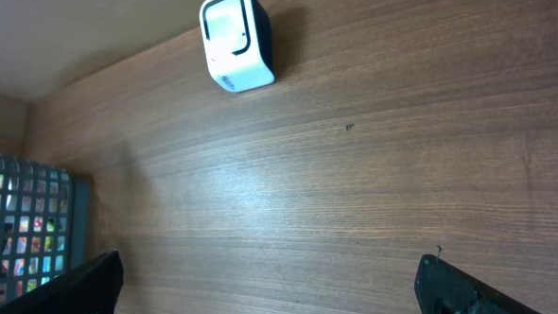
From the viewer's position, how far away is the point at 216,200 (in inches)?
18.66

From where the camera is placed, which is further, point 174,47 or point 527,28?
point 174,47

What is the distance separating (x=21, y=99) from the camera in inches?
33.48

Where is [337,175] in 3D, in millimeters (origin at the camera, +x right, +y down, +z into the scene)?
(73, 23, 389)

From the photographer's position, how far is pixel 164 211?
524 millimetres

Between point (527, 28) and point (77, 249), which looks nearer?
point (527, 28)

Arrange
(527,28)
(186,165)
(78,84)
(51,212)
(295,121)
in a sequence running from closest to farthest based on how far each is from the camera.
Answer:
(527,28)
(295,121)
(186,165)
(51,212)
(78,84)

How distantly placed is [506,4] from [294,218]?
341 millimetres

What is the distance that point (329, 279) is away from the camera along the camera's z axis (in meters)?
0.371

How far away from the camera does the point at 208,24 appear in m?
0.435

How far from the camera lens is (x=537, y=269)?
0.285 m

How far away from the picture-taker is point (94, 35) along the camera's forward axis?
58.8cm

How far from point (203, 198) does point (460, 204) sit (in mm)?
349

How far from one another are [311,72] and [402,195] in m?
0.205

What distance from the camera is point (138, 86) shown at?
24.53 inches

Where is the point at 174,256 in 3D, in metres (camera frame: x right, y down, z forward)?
(-0.171, 0.163, 0.494)

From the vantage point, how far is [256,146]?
45.6cm

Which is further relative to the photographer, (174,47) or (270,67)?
(174,47)

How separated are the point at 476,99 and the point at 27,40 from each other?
785 mm

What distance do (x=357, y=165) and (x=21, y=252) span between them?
0.574m

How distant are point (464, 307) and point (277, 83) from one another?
1.356ft

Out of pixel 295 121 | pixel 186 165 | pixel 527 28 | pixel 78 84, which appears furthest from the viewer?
pixel 78 84

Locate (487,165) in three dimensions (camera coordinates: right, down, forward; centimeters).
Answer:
(21.2, 0.8, 31.7)
